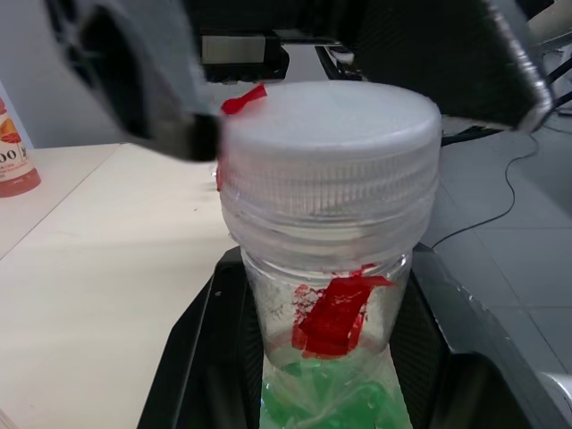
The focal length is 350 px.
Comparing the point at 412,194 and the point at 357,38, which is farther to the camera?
the point at 357,38

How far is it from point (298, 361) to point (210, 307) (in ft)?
0.070

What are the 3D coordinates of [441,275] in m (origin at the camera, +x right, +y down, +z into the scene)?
(0.029, 0.012, 0.067)

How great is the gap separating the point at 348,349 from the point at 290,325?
0.039 feet

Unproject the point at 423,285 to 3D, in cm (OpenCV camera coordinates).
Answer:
(2.5, 1.3, 6.4)

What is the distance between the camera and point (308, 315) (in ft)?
0.201

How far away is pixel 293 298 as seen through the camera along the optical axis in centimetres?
6.0

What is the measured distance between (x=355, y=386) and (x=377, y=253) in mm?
38

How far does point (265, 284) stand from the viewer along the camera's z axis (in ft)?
0.201

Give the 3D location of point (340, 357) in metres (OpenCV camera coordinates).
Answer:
(0.010, 0.028, 0.067)

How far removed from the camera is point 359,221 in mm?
53

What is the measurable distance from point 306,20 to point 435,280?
0.069 metres

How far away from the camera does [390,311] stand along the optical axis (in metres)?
0.065

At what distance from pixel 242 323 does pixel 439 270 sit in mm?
38

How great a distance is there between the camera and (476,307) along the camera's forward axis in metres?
0.061

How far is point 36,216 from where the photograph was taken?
0.434 m

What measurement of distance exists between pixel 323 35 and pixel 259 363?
0.078 metres

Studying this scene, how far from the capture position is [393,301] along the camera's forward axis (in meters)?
0.064

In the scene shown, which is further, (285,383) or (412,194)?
(285,383)

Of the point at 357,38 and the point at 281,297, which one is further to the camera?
the point at 357,38

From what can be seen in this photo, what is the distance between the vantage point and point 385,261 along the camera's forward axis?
0.057 m
